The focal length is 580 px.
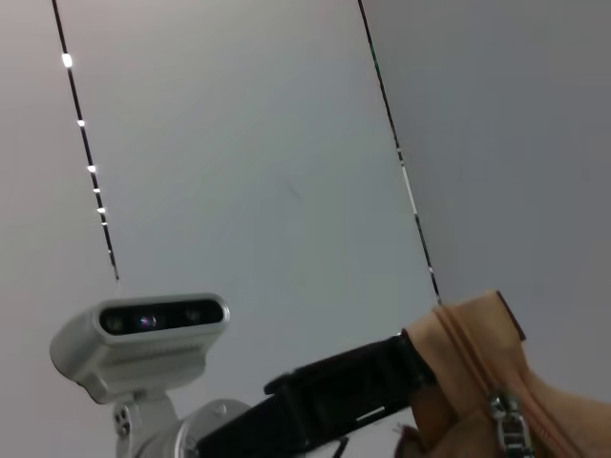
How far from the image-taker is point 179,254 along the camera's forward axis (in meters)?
0.749

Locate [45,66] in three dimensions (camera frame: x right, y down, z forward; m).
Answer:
(-0.330, -0.204, 0.724)

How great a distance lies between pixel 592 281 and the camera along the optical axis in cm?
58.3

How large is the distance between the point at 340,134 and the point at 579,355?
411 millimetres

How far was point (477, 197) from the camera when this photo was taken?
27.51 inches

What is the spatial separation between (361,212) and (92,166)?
0.360 meters

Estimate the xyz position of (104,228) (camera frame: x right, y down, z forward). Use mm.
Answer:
(-260, -2, 728)

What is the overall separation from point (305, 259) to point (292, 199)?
0.083 meters

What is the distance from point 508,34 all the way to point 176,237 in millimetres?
458

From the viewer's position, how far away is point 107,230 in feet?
2.389

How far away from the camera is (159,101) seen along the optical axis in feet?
2.473

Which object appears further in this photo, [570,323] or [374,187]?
[374,187]

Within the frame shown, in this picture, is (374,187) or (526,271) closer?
(526,271)

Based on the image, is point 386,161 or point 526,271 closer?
point 526,271

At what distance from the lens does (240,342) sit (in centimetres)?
76.1

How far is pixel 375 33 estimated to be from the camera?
821mm

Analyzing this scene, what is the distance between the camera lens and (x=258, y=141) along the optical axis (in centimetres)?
78.4

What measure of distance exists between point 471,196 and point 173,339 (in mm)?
459

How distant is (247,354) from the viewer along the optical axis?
0.763 meters

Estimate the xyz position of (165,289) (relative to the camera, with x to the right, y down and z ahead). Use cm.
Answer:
(-18.7, 7.6, 74.0)

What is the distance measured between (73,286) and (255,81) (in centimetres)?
35.3
